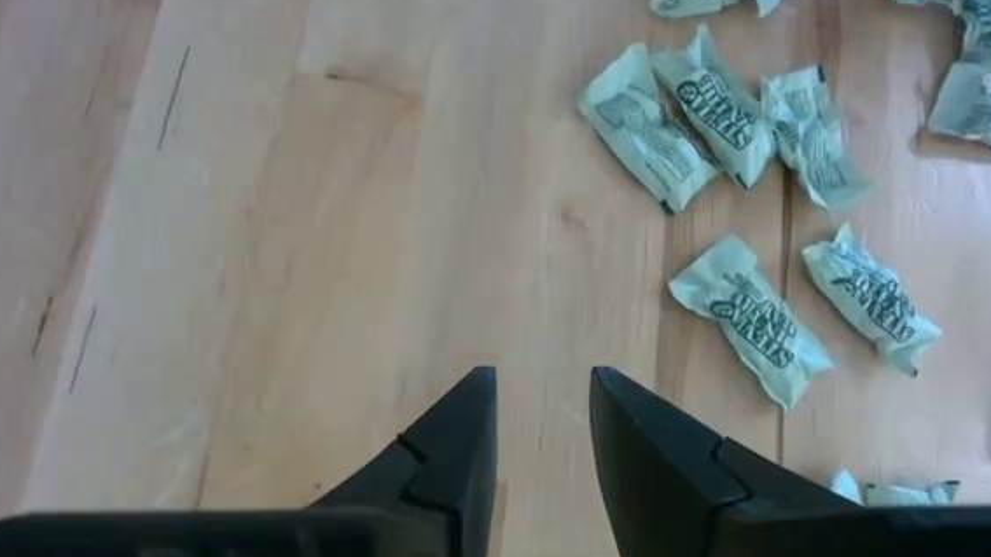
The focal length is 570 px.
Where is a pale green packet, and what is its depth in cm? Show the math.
Position in the image: (623, 110)
Endpoints: (606, 70), (698, 190)
Size in the image = √((698 − 606)² + (190 − 70)²) = 151 px
Real size ≈ 5.2 cm
Depth = focal length × real size ÷ size in the image = 570 × 5.2 ÷ 151 = 19.6 cm
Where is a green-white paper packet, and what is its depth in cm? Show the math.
Position in the image: (720, 287)
Endpoints: (698, 258), (813, 378)
Size in the image = √((813 − 698)² + (378 − 258)²) = 166 px
Real size ≈ 5.4 cm
Depth = focal length × real size ÷ size in the image = 570 × 5.4 ÷ 166 = 18.5 cm
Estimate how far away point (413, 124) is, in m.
0.190
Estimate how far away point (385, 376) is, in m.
0.174
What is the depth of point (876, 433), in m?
0.191
